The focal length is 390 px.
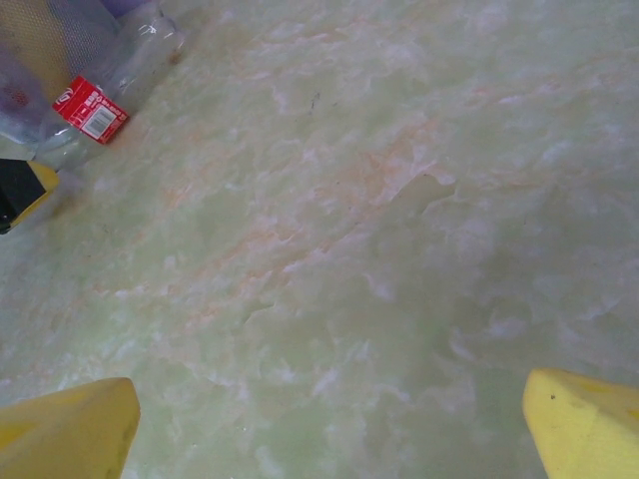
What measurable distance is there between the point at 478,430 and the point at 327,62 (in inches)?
12.93

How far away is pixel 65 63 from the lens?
0.44 meters

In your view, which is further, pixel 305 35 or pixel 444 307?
pixel 305 35

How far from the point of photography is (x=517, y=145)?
0.27 meters

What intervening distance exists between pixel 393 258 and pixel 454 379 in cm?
8.7

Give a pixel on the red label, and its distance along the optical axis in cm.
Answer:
(93, 111), 41.6 cm

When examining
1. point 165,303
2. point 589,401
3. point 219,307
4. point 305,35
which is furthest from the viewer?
point 305,35

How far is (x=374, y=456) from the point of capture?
23.3 centimetres

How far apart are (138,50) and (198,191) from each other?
279mm

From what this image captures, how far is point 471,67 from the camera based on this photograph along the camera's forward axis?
308 mm

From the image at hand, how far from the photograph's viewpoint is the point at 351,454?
0.780 feet

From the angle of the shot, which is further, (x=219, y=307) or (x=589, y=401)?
(x=219, y=307)

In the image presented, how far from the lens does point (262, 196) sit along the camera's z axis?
340 mm

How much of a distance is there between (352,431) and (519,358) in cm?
11.0

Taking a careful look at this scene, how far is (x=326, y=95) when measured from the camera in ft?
1.17

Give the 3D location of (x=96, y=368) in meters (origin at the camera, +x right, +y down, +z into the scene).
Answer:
(-0.199, 0.113, 0.339)

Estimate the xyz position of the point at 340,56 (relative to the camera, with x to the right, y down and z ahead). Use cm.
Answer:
(1.8, -17.4, 36.7)

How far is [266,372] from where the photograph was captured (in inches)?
10.96
